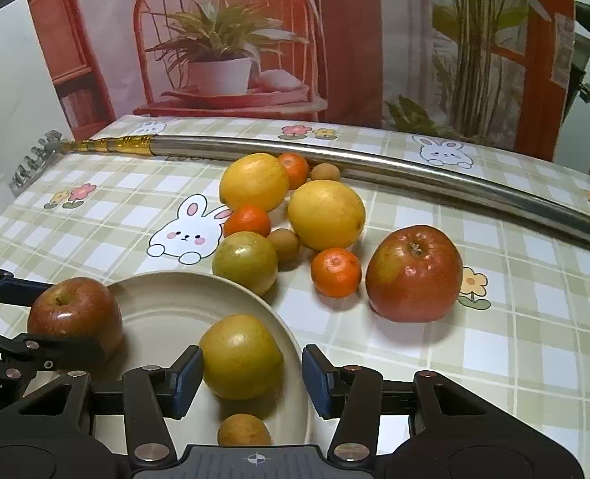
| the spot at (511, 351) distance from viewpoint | 19.5 cm |
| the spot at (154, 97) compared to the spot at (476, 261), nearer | the spot at (476, 261) |
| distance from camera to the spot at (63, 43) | 62.9 cm |
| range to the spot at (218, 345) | 15.9 cm |
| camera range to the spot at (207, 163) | 40.6 cm |
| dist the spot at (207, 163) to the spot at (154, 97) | 46.7 cm |
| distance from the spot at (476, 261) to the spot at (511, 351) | 8.7 cm |
